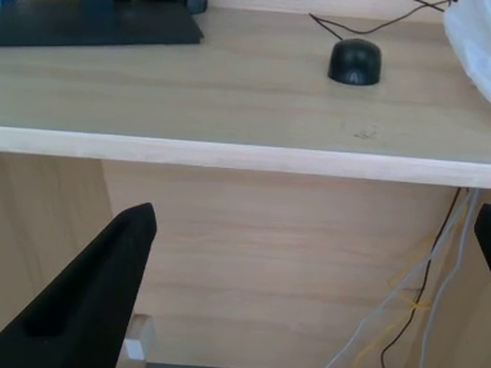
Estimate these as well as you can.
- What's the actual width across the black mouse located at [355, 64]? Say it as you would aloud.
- Two inches.
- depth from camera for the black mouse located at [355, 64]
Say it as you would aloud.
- Fifteen inches.
